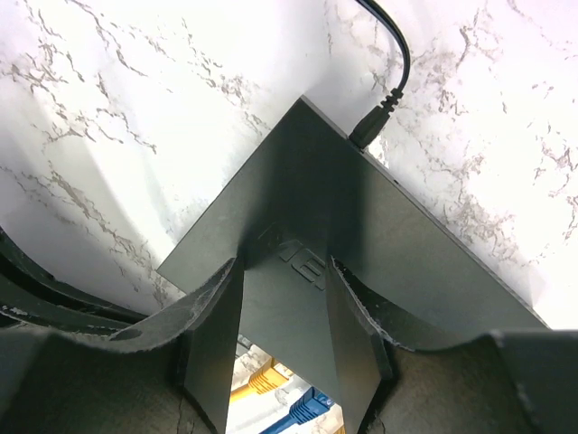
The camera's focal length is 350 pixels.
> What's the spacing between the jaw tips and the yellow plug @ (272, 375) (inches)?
Distance is 2.9 inches.
